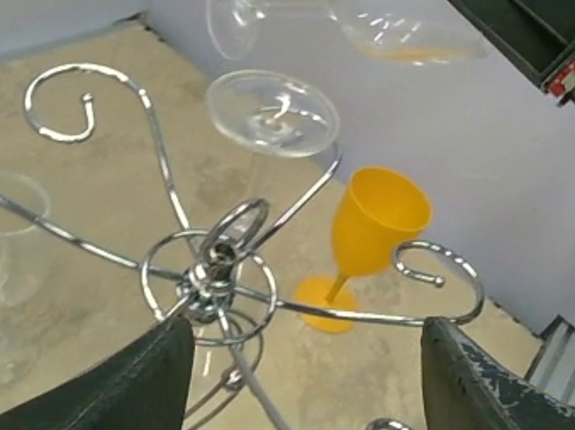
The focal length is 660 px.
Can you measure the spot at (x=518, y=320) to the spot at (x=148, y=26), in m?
0.683 m

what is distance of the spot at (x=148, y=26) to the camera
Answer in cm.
101.4 cm

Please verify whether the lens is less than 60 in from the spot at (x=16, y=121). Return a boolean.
true

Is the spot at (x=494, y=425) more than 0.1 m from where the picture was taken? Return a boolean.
false

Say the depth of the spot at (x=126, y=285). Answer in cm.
65.1 cm

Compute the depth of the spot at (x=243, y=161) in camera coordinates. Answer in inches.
32.8 in

